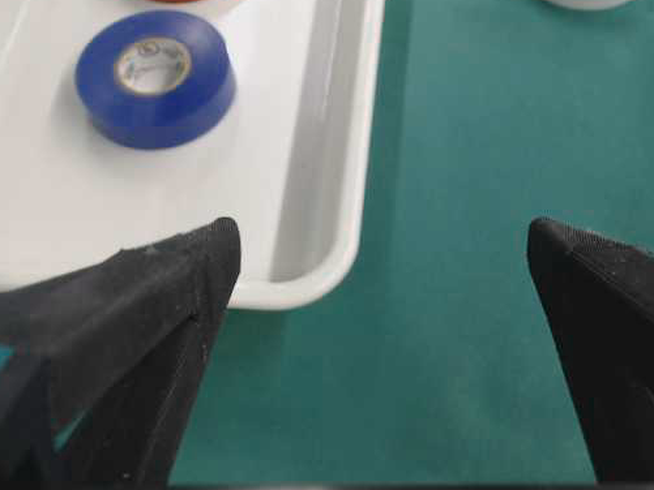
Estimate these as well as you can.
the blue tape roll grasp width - 73 mm
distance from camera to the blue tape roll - 419 mm
